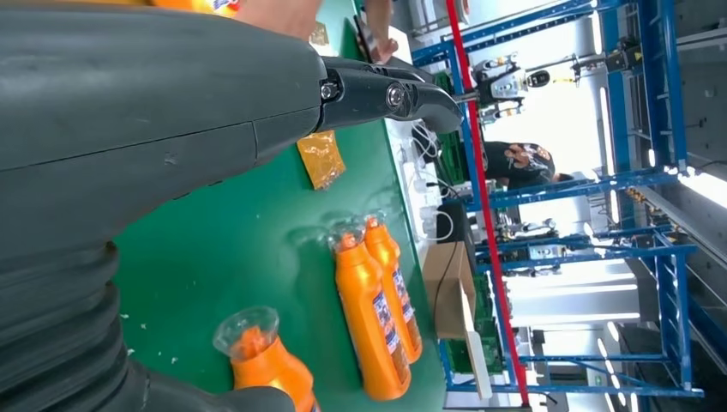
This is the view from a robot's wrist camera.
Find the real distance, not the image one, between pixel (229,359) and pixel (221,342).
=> 2.2 centimeters
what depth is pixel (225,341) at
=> 34.3 centimeters
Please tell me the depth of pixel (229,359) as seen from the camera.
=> 35.3 centimeters
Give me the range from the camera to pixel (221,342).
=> 34.3 centimeters
